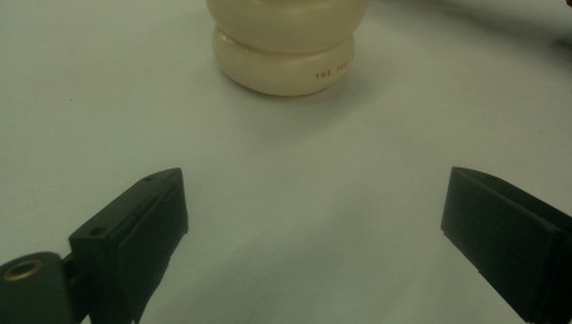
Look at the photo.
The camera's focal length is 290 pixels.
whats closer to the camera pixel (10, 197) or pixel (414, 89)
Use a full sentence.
In this photo, of pixel (10, 197) and pixel (414, 89), the one closer to the camera is pixel (10, 197).
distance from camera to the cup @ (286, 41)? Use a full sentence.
The distance from the camera to the cup @ (286, 41) is 16.6 centimeters.
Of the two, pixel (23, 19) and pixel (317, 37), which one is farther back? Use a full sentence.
Checking pixel (23, 19) against pixel (317, 37), the farther from the camera turns out to be pixel (23, 19).
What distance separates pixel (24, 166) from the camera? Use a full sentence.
From the lens, pixel (24, 166) is about 15.4 centimeters away.
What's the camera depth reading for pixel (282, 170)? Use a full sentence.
Relative to the camera, pixel (282, 170) sits at a depth of 16.4 centimeters.
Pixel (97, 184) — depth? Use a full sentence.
The camera sees pixel (97, 184) at a depth of 15.0 centimeters.
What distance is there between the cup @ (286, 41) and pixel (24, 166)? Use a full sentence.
Between the cup @ (286, 41) and pixel (24, 166), the distance is 15.6 centimeters.
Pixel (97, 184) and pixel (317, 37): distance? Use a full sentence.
Measured in 3D, the distance from pixel (97, 184) to pixel (317, 37) is 14.3 centimeters.
